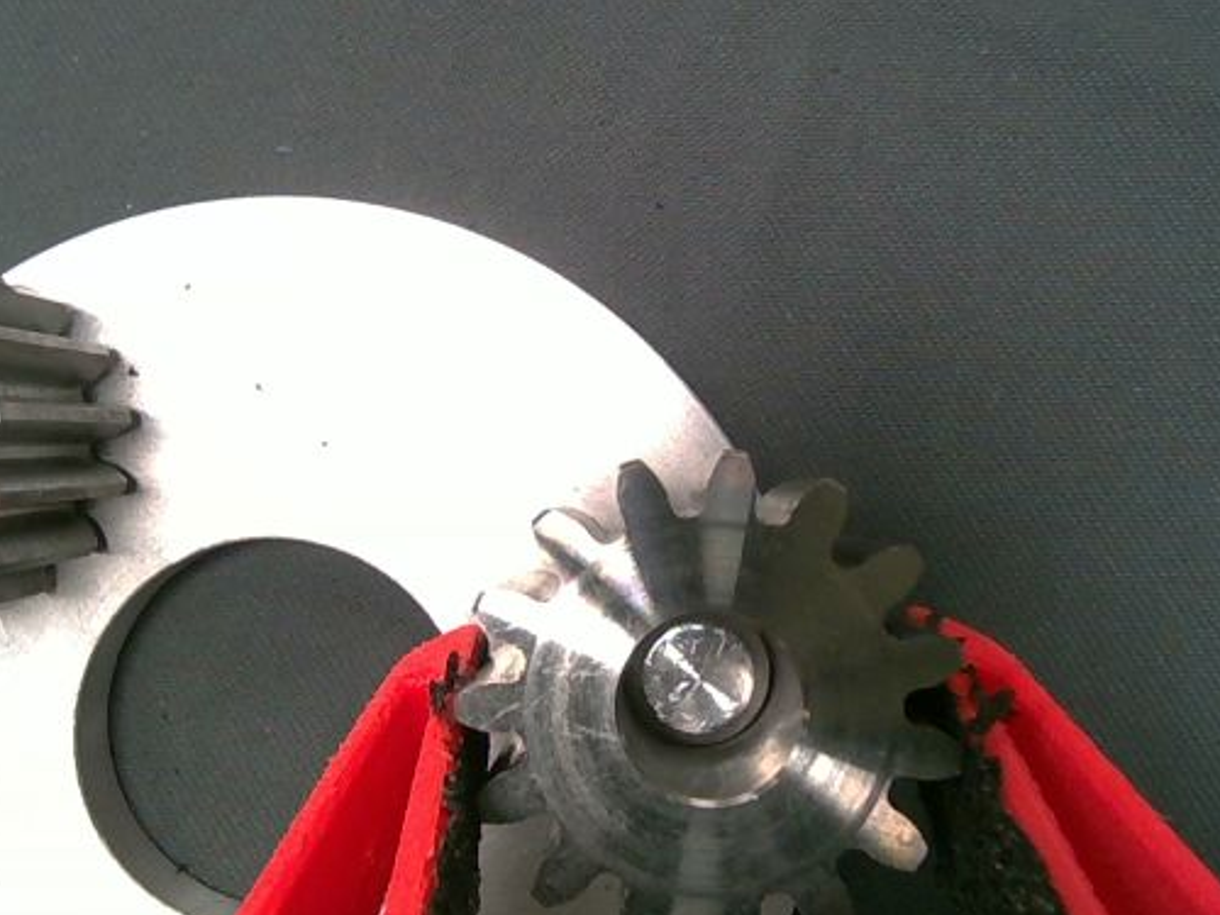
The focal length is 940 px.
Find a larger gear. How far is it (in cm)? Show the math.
Pixel: (699, 681)
Endpoints: (494, 776), (934, 637)
Apparent size = √((934 − 494)² + (776 − 637)²) = 461 px
Physical size ≈ 4.0 cm
Depth = focal length × physical size / apparent size = 940 × 4.0 / 461 = 8.2 cm
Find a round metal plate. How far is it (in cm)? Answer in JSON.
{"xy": [364, 381], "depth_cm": 11.9}
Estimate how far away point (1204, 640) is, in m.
0.128
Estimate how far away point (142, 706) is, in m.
0.125
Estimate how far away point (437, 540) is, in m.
0.119
